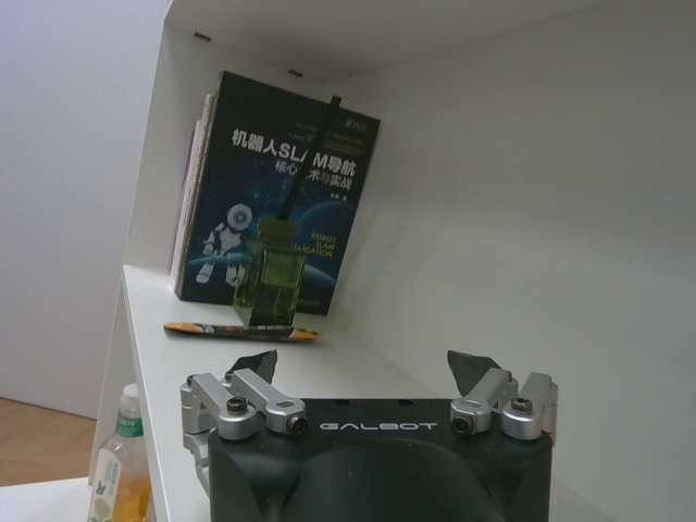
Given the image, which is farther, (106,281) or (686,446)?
(106,281)

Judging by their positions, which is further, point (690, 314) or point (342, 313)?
point (342, 313)

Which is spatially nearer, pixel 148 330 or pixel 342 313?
pixel 148 330

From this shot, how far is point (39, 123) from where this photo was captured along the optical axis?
5.890 feet

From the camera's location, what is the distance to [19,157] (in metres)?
1.814

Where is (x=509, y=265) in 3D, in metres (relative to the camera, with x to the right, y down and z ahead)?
(0.130, 0.001, 0.329)

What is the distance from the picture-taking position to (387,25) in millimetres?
406

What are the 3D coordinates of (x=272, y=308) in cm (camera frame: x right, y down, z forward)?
(-7.1, 4.5, 43.6)

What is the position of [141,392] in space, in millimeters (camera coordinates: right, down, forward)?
(-136, 87, 288)

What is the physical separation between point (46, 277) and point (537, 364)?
7.267 ft

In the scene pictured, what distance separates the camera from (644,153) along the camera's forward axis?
25.5cm

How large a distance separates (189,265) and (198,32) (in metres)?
0.318

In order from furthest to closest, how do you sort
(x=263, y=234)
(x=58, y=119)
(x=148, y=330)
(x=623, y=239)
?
(x=58, y=119) > (x=263, y=234) > (x=148, y=330) > (x=623, y=239)

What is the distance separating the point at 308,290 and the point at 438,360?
0.217 m

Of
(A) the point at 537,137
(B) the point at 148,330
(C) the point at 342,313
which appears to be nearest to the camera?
(A) the point at 537,137

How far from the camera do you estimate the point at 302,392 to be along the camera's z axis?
332mm

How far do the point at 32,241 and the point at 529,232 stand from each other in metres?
2.199

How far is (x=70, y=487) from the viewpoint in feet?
2.047

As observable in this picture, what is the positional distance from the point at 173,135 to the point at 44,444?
1779 mm

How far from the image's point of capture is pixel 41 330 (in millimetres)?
1978

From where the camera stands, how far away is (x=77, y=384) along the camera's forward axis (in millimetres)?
2034

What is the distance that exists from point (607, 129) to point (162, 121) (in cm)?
52.6

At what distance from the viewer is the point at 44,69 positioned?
5.750ft
